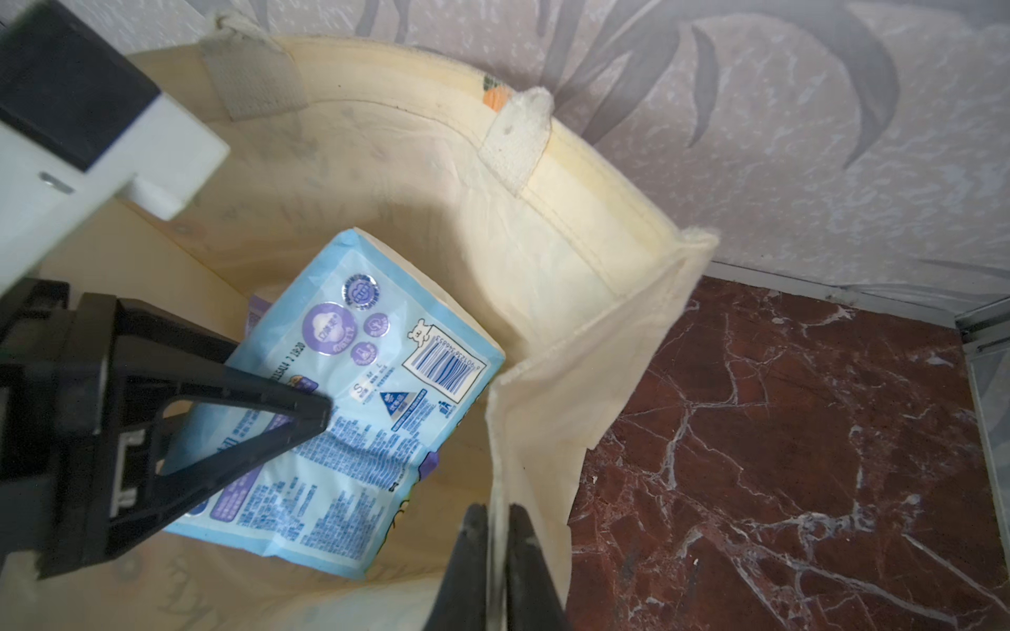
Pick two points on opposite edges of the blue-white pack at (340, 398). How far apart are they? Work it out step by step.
Actual size ≈ 14.5 cm
Endpoints: (243, 549), (421, 275)
Size in pixels = sqrt((421 - 243)^2 + (549 - 275)^2) = 327 px
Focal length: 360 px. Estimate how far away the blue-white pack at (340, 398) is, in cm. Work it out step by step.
Depth = focal length * actual size / size in pixels = 360 * 14.5 / 327 = 16.0 cm
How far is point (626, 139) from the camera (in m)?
0.343
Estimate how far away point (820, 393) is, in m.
0.360
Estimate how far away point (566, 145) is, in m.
0.136
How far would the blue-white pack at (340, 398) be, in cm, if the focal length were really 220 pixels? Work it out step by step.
Depth = focal length * actual size / size in pixels = 220 * 14.5 / 327 = 9.8 cm
